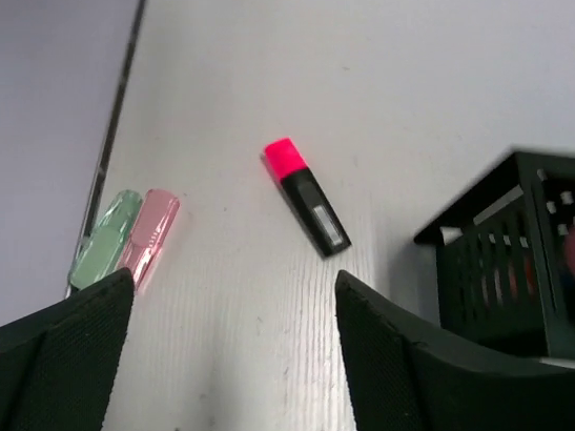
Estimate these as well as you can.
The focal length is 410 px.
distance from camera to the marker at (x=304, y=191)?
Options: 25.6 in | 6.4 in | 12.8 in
12.8 in
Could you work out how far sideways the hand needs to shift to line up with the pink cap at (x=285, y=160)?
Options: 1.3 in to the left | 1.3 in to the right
1.3 in to the right
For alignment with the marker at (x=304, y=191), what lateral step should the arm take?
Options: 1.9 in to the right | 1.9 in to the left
1.9 in to the right
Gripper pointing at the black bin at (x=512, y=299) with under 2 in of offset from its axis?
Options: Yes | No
No
